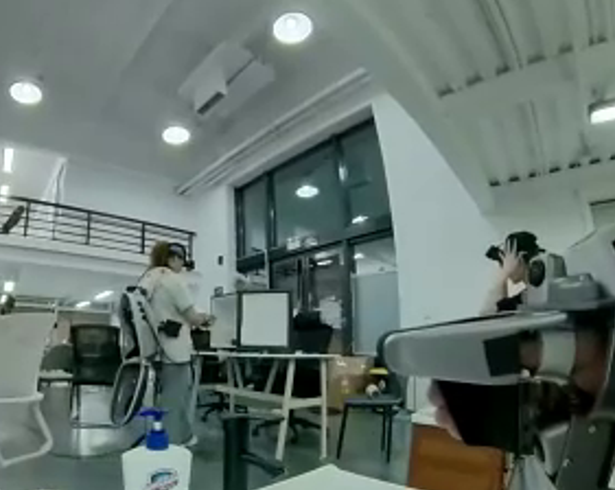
> Which of these two is further from the camera: the spot at pixel 259,432, the spot at pixel 73,274?
Looks like the spot at pixel 73,274.
> nearer the camera? the spot at pixel 121,272 or the spot at pixel 215,160
The spot at pixel 121,272 is closest.
> For the spot at pixel 335,141 and the spot at pixel 123,414, which is farther from the camera?
The spot at pixel 335,141 lies farther out.
> How much distance separates the camera from the spot at pixel 349,64?
5.4 m from the camera.
> Judging from the image, how far is the spot at pixel 259,432 from the spot at pixel 73,274?
~4.6 m
